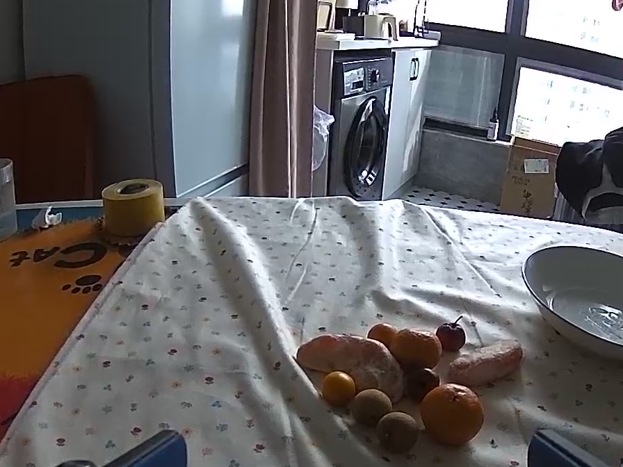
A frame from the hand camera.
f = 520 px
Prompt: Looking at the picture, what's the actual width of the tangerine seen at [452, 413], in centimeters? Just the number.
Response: 4

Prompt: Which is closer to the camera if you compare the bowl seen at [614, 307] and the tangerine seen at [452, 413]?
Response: tangerine

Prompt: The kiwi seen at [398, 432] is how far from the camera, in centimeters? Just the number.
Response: 33

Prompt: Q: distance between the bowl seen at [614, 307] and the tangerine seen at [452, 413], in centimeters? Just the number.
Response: 29

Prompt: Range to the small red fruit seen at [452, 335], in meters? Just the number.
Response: 0.43

